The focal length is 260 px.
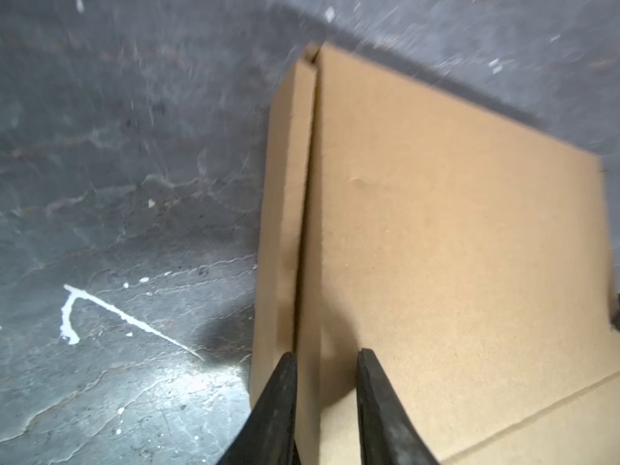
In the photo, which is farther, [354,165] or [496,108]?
[496,108]

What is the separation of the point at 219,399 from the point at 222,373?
0.55 inches

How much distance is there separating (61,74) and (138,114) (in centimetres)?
2.8

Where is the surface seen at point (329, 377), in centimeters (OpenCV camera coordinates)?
(0.7, 4.5, 8.8)

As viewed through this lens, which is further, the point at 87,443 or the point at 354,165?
the point at 87,443

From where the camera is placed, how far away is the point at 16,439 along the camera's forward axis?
12.3cm

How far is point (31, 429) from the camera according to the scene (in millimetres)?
124

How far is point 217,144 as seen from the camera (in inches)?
5.39

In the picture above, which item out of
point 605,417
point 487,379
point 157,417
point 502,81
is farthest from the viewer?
point 502,81

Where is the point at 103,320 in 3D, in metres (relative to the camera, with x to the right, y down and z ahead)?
(-0.094, 0.038, 0.128)

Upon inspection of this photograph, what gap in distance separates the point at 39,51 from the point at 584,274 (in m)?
0.325

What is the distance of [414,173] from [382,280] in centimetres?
4.7

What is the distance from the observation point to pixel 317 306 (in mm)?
92

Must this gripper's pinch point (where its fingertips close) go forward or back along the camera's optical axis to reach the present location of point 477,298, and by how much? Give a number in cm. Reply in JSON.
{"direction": "forward", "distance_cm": 2.8}

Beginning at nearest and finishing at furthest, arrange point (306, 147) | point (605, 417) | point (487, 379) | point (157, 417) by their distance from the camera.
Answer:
1. point (306, 147)
2. point (487, 379)
3. point (157, 417)
4. point (605, 417)

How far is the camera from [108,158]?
4.76 inches

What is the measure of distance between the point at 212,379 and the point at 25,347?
7.9 cm

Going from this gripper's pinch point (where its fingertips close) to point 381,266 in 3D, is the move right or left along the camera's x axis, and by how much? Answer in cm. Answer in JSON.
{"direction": "right", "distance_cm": 2.3}

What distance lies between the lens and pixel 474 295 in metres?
0.123

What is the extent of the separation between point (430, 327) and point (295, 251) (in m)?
0.065

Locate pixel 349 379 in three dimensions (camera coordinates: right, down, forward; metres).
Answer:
(0.014, 0.046, 0.089)

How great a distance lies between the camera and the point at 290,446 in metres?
0.083

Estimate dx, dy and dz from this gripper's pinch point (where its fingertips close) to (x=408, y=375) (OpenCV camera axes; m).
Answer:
(0.033, 0.005, 0.005)

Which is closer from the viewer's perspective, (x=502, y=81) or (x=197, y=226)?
(x=197, y=226)

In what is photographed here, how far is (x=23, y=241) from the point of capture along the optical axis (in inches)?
4.50

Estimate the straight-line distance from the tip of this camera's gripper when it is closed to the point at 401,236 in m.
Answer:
0.057

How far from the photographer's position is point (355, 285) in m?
0.096
